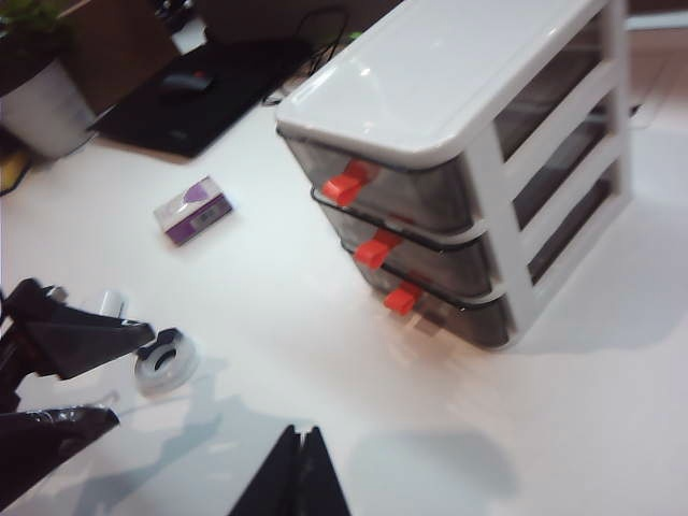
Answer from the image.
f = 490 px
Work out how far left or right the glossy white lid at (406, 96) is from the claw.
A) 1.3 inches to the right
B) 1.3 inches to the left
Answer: A
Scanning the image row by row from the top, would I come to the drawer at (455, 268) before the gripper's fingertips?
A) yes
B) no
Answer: A
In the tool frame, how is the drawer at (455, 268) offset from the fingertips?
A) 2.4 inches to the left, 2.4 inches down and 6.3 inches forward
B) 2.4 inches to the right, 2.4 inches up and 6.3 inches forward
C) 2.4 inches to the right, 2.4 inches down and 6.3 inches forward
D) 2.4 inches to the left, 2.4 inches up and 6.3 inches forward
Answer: C
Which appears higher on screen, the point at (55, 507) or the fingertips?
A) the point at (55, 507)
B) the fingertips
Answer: B
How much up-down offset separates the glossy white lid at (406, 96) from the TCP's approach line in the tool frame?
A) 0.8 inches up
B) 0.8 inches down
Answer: A
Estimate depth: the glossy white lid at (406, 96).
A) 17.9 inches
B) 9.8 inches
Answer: B
